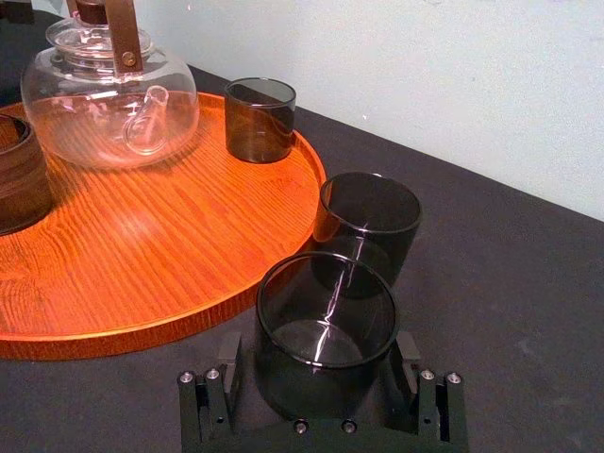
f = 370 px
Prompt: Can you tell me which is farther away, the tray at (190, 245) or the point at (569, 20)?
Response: the point at (569, 20)

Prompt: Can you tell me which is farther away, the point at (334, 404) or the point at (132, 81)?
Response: the point at (132, 81)

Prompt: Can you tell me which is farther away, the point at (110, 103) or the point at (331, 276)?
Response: the point at (110, 103)

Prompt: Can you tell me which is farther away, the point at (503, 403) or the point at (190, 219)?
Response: the point at (190, 219)

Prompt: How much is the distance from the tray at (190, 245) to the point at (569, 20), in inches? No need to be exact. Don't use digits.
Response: fourteen inches

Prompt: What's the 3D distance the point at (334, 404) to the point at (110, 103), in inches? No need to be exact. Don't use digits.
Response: ten inches

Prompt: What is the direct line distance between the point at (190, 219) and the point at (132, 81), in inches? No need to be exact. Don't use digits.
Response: five inches

